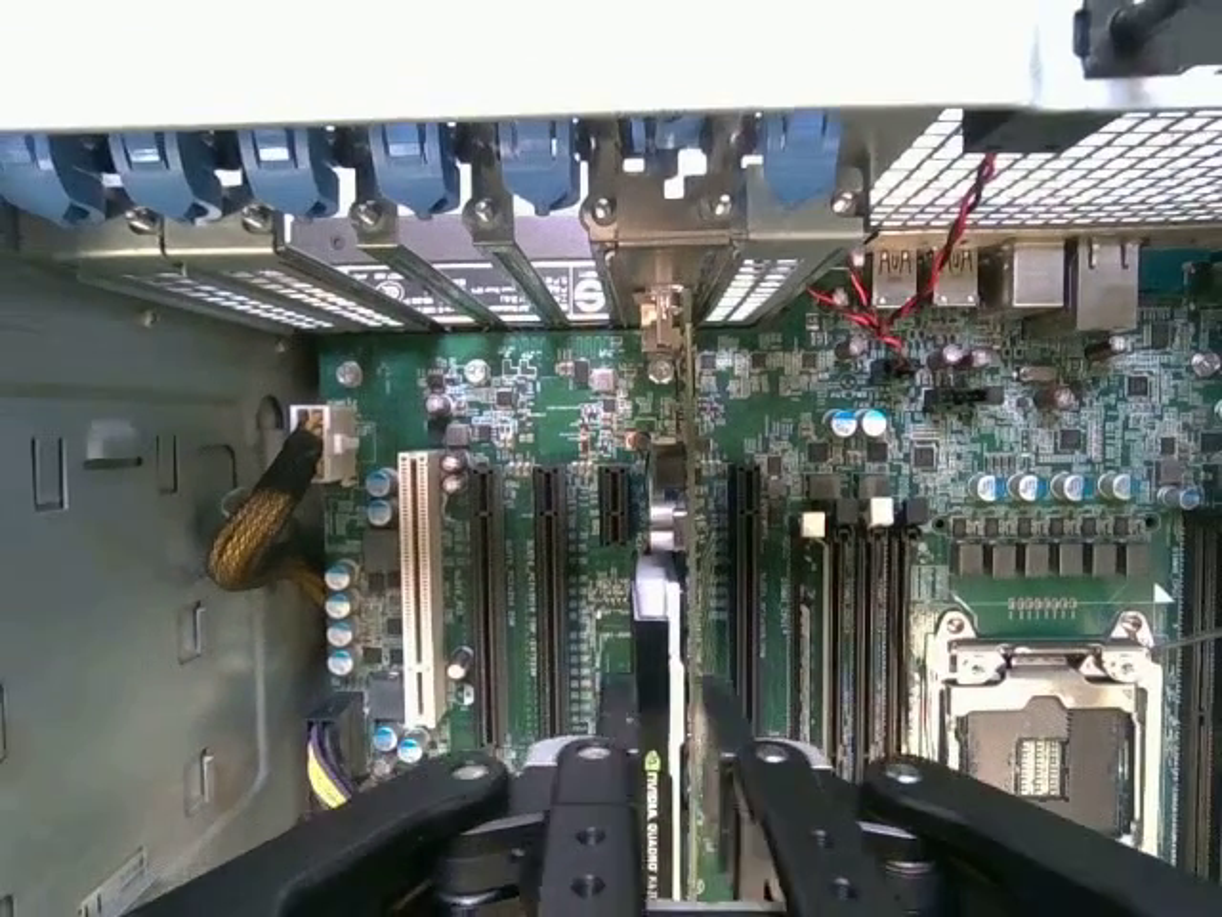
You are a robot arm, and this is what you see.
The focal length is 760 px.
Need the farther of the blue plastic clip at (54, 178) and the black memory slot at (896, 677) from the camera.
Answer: black memory slot
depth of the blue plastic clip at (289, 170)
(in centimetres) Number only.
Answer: 11.5
